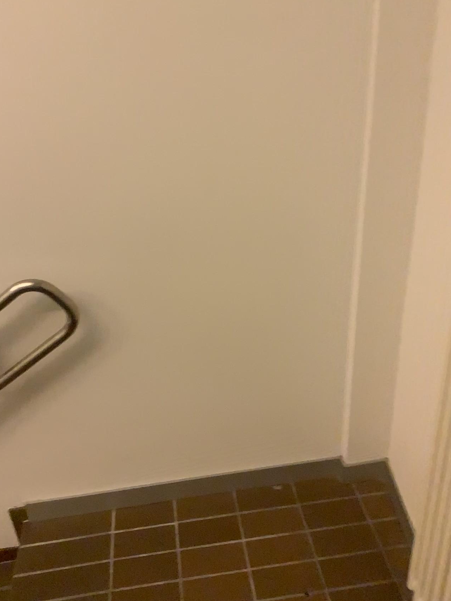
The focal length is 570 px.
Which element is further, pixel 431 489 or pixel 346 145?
pixel 346 145

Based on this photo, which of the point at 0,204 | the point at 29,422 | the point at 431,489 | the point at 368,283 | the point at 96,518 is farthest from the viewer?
the point at 96,518

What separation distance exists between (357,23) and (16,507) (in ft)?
5.87

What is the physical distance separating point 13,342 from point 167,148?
715 millimetres

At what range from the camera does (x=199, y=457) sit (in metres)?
1.92

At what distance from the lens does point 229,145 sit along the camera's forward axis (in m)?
1.42

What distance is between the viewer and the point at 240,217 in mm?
1521

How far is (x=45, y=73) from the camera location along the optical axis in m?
1.29

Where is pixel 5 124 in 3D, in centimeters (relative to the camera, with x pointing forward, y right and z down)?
(133, -52, -42)

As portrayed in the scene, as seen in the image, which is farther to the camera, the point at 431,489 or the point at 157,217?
the point at 157,217

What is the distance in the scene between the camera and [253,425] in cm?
188

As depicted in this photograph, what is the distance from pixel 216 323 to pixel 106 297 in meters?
0.33

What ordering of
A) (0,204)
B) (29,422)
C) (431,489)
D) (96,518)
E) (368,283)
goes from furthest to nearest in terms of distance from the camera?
(96,518) > (29,422) > (368,283) > (0,204) > (431,489)

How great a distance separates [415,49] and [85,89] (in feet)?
2.59

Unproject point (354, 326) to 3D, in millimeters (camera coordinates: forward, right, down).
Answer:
(1724, 390, 79)

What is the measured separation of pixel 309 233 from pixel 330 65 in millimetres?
439

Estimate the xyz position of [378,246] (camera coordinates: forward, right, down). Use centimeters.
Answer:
(160, 43, -15)

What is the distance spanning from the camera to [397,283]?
1.65 meters

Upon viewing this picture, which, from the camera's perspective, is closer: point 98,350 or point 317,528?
point 98,350

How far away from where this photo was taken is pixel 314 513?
6.18ft

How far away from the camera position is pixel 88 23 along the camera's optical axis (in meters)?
1.25

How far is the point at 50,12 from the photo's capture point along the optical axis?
4.04ft

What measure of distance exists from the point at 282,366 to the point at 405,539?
2.13 ft
